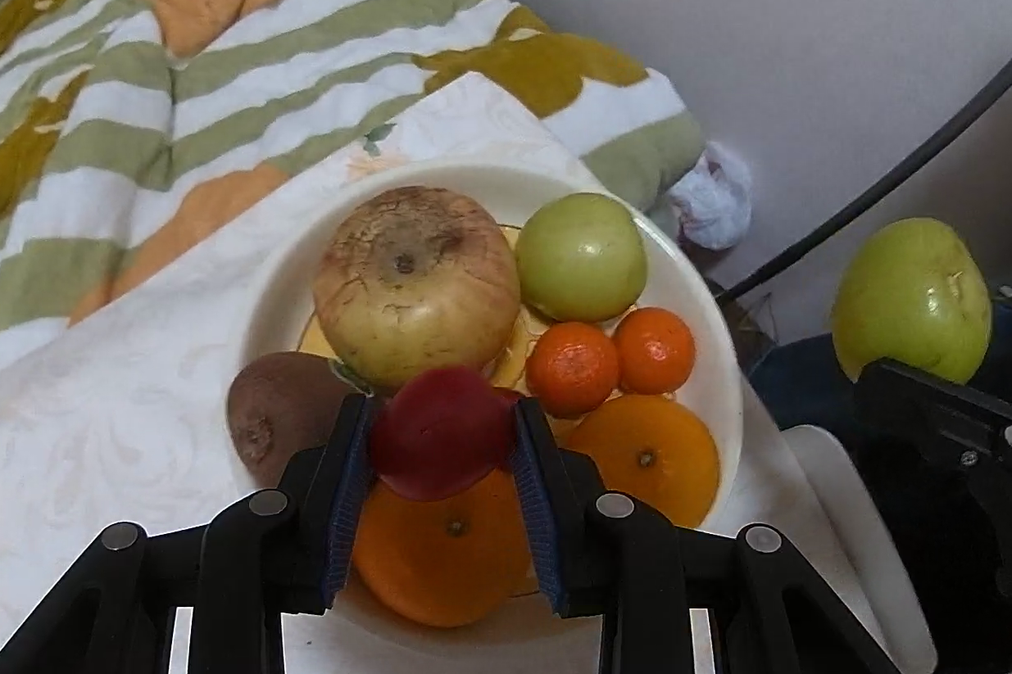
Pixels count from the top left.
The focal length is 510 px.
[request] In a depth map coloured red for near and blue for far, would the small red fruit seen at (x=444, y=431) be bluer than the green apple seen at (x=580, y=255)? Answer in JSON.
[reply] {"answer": "no"}
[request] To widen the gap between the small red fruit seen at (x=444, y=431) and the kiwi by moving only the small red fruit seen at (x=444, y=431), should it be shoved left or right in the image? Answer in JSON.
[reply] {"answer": "right"}
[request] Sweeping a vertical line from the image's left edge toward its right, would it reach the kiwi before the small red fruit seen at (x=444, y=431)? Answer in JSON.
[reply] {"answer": "yes"}
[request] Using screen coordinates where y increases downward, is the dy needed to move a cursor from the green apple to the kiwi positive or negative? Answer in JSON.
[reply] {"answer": "positive"}
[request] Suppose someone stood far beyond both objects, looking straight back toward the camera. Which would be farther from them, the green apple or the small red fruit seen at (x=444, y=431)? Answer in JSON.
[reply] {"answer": "the small red fruit"}
